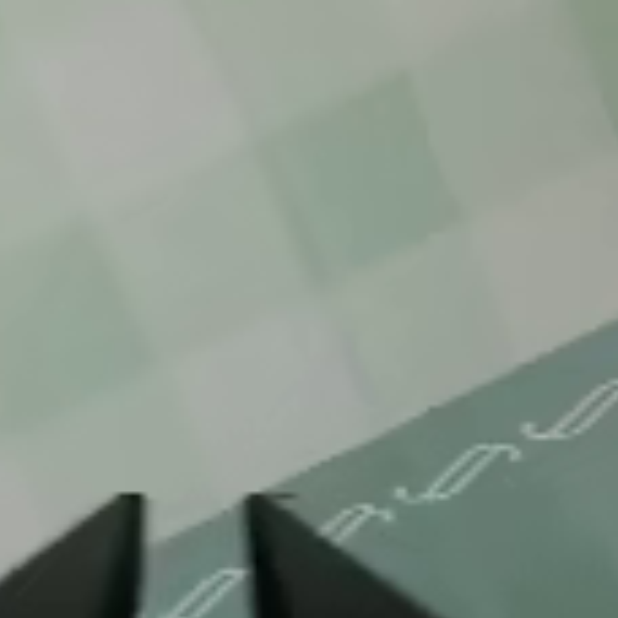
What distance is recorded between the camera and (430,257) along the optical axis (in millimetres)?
306

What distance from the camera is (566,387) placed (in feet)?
1.056

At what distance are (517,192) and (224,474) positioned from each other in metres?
0.095

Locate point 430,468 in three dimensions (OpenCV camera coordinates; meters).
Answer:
(0.029, 0.039, 0.319)

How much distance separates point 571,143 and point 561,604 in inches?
4.60

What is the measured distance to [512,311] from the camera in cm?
31.4

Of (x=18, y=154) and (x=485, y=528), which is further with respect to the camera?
(x=485, y=528)

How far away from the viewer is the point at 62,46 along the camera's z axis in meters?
0.276

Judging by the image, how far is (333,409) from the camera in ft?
1.014

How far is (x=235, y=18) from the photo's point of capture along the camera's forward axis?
28.3 centimetres

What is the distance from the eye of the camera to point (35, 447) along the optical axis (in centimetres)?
29.5

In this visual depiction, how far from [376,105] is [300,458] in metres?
0.084

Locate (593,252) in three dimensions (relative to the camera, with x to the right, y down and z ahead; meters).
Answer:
(0.067, -0.013, 0.315)

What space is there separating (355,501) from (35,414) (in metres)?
0.080

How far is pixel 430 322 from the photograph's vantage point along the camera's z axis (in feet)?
1.017

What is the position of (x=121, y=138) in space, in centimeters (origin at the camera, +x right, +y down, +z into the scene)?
(-4.1, -3.7, 28.3)

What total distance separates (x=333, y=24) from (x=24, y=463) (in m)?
0.121

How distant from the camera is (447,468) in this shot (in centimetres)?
32.0

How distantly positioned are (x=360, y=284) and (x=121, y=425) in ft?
0.210
